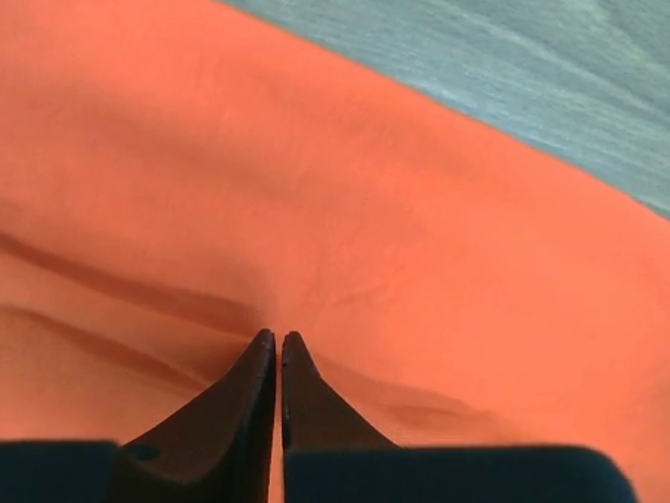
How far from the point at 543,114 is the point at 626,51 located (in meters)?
0.03

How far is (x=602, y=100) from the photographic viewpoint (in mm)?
184

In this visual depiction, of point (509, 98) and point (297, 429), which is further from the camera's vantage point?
point (509, 98)

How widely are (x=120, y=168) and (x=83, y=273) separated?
0.094 ft

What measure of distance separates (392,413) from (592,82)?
11.8cm

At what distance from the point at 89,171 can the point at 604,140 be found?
0.15 m

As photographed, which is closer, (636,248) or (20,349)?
(20,349)

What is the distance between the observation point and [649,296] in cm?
20.0

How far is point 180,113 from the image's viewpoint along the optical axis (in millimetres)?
145

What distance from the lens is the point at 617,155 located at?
7.50 inches

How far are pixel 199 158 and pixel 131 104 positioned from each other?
0.02 m

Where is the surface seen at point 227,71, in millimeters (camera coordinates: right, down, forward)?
(-27, -45, 146)

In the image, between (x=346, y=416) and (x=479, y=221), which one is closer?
(x=346, y=416)

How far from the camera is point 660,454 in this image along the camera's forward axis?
0.21 m

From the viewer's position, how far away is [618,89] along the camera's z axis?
186 mm

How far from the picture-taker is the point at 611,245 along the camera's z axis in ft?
0.63

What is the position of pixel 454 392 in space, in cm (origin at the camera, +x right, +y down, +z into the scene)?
(3.7, 4.5, 18.4)

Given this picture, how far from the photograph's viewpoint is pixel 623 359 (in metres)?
0.20

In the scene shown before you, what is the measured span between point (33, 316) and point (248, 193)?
0.06 metres

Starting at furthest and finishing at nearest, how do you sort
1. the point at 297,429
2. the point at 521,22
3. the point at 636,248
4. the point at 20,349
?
1. the point at 636,248
2. the point at 521,22
3. the point at 20,349
4. the point at 297,429

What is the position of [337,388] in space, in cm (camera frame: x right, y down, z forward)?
(0.0, 4.1, 17.2)

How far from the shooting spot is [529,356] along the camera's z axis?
18.9 centimetres

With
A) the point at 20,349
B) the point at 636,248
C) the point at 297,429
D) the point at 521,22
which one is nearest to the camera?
the point at 297,429
